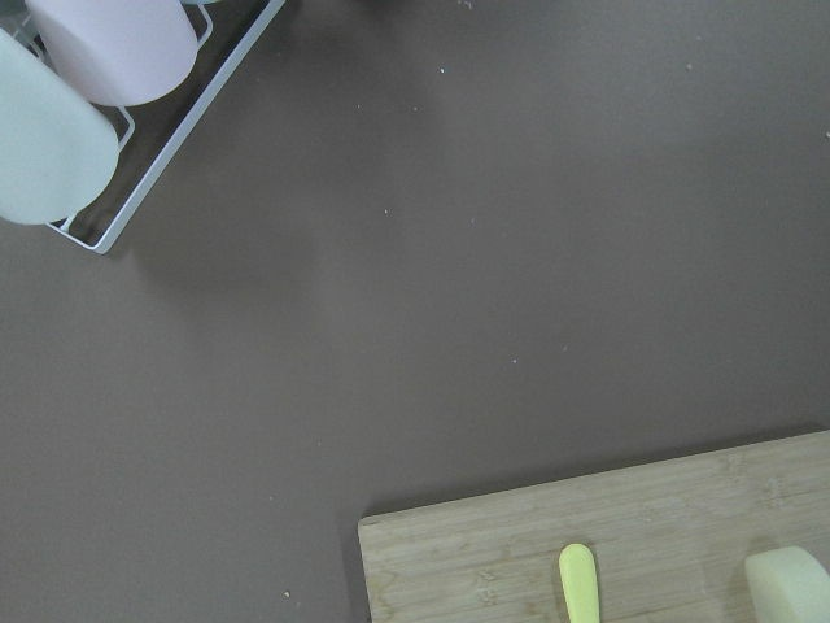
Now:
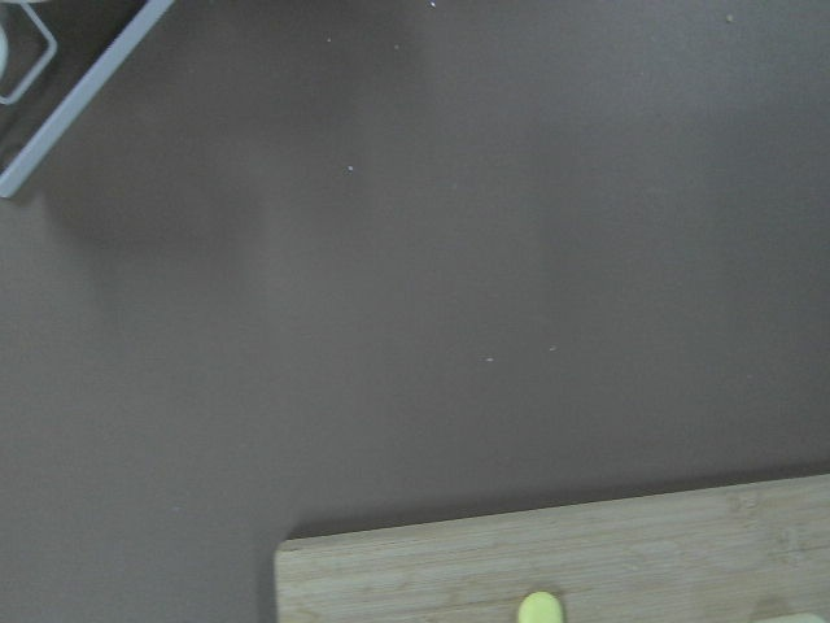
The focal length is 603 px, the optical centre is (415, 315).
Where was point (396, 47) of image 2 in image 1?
[419, 108]
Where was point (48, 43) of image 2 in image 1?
[129, 124]
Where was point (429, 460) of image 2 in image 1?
[474, 445]
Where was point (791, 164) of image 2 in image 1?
[748, 182]
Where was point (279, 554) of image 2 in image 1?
[361, 528]
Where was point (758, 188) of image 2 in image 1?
[722, 204]
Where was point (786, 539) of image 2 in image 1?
[769, 488]
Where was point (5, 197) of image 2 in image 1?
[102, 254]
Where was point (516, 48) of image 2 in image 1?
[517, 103]
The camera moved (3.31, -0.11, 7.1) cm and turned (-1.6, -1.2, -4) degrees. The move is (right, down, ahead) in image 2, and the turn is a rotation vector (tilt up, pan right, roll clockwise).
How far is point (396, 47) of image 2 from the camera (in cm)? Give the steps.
In image 1: (419, 108)
Lens distortion: small
Corrected for the turn = (419, 108) rotated by (1.6, 1.2, 4) degrees = (447, 90)
Disparity in x = 447 - 396 = 51 px
Pixels from centre = 447 - 415 = 32 px
Depth = (focal length * move right - pixels from centre * move ahead) / disparity = (603 * 3.31 - 32 * 7.1) / 51 = (1995.93 - 227.2) / 51 = 1768.73 / 51 = 34.7 cm
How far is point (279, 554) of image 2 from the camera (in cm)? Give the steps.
In image 1: (361, 528)
Lens distortion: small
Corrected for the turn = (361, 528) rotated by (1.6, 1.2, 4) degrees = (360, 505)
Disparity in x = 360 - 279 = 81 px
Pixels from centre = 360 - 415 = -55 px
Depth = (focal length * move right - pixels from centre * move ahead) / disparity = (603 * 3.31 - (-55) * 7.1) / 81 = (1995.93 - (-390.5)) / 81 = 2386.43 / 81 = 29.5 cm
